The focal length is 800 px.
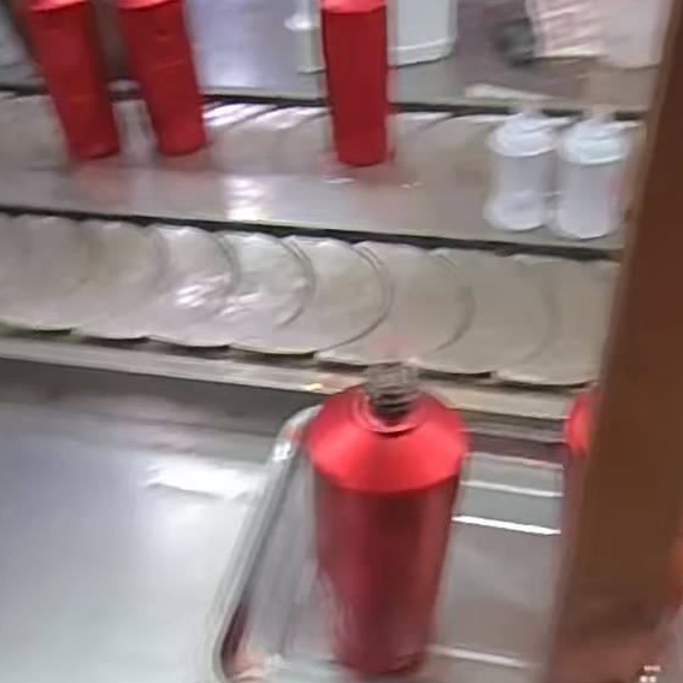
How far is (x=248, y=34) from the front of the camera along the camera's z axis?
1669 mm

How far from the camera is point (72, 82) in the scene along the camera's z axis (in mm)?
954

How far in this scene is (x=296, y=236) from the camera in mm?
837

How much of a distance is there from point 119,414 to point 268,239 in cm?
23.5

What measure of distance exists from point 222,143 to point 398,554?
0.71m

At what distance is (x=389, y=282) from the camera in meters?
0.77

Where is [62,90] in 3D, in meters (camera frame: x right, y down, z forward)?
(-0.326, -0.292, 0.958)

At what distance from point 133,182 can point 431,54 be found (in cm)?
49.7

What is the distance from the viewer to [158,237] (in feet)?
2.81

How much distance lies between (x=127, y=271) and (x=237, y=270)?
12.0cm

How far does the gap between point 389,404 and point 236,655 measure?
220 mm

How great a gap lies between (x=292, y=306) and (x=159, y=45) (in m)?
0.40

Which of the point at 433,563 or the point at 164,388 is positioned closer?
the point at 433,563

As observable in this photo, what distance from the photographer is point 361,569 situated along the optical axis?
440 mm

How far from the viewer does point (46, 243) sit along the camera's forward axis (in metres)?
0.88

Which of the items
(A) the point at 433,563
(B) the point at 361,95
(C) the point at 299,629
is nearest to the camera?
(A) the point at 433,563

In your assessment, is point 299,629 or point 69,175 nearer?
point 299,629

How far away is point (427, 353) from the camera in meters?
0.70

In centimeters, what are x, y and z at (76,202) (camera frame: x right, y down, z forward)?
(-29.7, -15.5, 91.4)

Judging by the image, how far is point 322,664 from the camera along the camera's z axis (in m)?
0.51

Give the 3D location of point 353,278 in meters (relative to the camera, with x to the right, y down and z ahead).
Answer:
(0.012, -0.060, 0.774)

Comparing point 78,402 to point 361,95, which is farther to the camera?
point 361,95

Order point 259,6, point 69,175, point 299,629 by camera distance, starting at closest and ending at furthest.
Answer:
point 299,629 → point 69,175 → point 259,6
